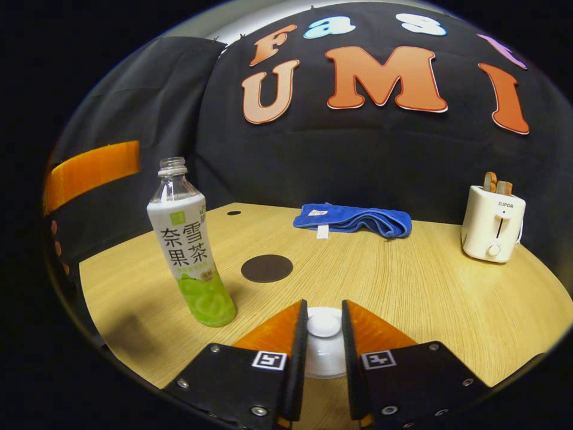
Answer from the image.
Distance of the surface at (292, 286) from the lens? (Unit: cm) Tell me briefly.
The surface at (292, 286) has a depth from the camera of 26.1 centimetres.
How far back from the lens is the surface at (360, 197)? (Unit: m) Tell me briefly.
Relative to the camera, the surface at (360, 197) sits at a depth of 0.516 metres.
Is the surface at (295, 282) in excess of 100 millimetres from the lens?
yes
